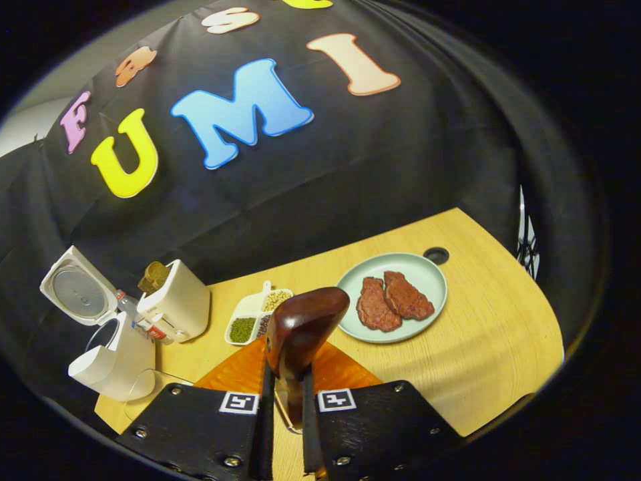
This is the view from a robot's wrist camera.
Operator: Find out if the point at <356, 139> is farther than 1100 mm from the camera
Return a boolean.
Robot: false
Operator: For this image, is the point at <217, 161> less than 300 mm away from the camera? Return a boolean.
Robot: false
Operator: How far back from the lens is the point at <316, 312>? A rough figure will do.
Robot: roughly 76 mm
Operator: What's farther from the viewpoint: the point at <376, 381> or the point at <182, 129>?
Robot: the point at <182, 129>
